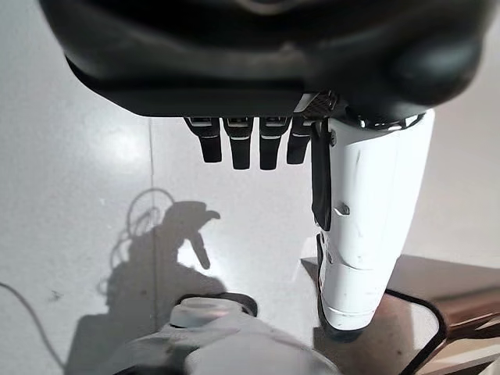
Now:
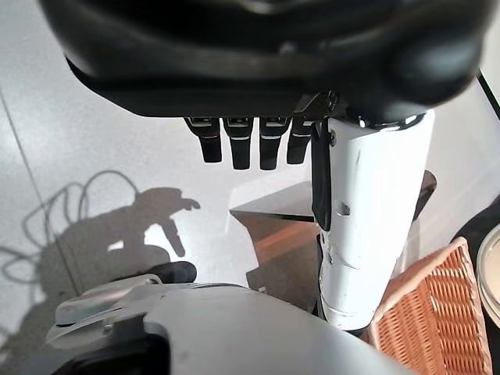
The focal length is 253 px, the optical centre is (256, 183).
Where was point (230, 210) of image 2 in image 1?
[302, 260]
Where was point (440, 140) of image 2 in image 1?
out of view
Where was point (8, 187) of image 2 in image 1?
[134, 190]
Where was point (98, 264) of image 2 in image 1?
[178, 275]
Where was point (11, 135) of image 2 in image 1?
[148, 151]
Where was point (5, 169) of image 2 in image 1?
[136, 176]
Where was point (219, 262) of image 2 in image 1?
[281, 309]
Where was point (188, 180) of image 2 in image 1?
[270, 221]
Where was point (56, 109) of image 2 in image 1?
[184, 138]
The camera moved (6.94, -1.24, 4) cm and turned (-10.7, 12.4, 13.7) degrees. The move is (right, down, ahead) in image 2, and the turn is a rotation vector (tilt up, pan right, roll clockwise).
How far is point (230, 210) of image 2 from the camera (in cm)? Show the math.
Match in image 1: (302, 260)
Lens distortion: small
Without the rotation = (302, 260) rotated by (10.7, -12.4, -13.7) degrees = (257, 204)
Shift in x = 257 - 230 = 27 px
Pixels from centre = 257 - 256 = 1 px
Depth = (focal length * move right - pixels from centre * move ahead) / shift = (253 * 6.94 - 1 * 4) / 27 = (1755.82 - 4) / 27 = 1751.82 / 27 = 64.9 cm
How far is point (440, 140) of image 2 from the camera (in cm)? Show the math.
Match in image 1: out of view, so can't triangulate
Estimated depth ≈ 100.3 cm
